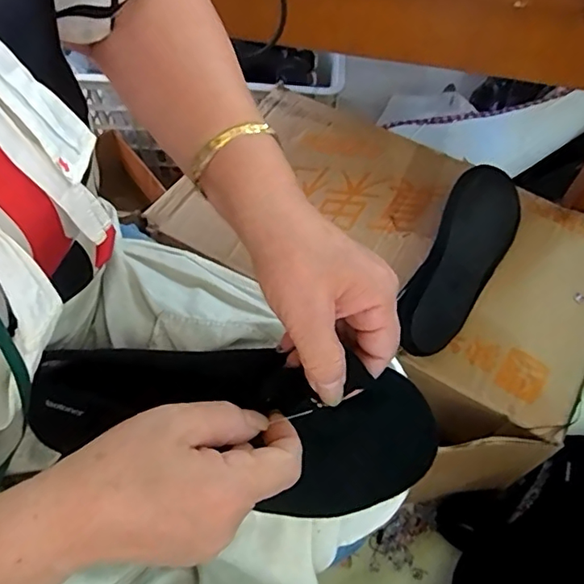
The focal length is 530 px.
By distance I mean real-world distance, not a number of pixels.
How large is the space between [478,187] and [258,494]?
488 millimetres

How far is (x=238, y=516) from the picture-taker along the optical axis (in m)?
0.253

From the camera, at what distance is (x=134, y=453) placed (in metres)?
0.246

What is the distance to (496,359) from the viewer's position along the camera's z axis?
1.918 feet

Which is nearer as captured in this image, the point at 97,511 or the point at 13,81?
the point at 13,81

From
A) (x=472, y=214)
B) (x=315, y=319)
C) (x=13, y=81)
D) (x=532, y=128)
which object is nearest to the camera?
(x=13, y=81)

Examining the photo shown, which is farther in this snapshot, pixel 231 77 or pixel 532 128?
pixel 532 128

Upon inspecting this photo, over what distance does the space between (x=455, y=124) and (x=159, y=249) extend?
765mm

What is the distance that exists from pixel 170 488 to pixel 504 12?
0.495m

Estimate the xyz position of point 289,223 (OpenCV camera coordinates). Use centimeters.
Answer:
(-0.1, -3.7, 28.2)

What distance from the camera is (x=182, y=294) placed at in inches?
16.74

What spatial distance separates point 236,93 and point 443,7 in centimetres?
30.0

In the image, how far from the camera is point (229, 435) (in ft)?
0.917

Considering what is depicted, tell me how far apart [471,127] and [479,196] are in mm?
461

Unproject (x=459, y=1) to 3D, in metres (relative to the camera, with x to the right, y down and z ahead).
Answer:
(0.155, -0.270, 0.491)

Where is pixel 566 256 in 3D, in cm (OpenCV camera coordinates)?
(33.5, -4.3, 64.6)

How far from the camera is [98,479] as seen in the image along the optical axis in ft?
0.775

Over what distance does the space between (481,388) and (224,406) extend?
0.385 meters

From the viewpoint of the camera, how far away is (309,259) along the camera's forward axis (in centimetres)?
27.7

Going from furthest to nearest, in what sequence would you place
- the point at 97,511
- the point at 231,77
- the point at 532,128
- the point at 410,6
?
the point at 532,128 → the point at 410,6 → the point at 231,77 → the point at 97,511

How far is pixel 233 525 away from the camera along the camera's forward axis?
253 millimetres

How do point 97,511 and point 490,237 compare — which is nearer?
point 97,511

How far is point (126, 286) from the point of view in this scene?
0.421m
